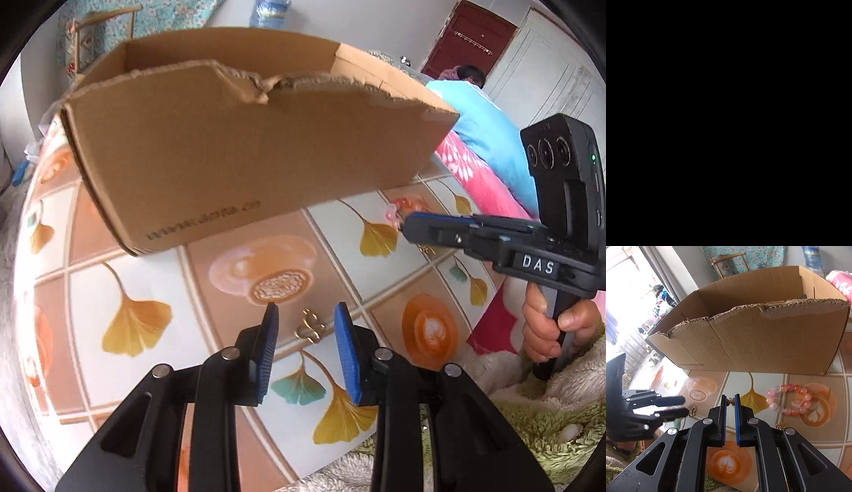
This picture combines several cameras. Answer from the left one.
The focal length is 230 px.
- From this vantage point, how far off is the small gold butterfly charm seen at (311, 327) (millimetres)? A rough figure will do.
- 139 millimeters
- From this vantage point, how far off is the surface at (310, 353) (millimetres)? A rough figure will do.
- 130 millimeters
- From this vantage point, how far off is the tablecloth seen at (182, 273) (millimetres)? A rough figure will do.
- 132 millimeters
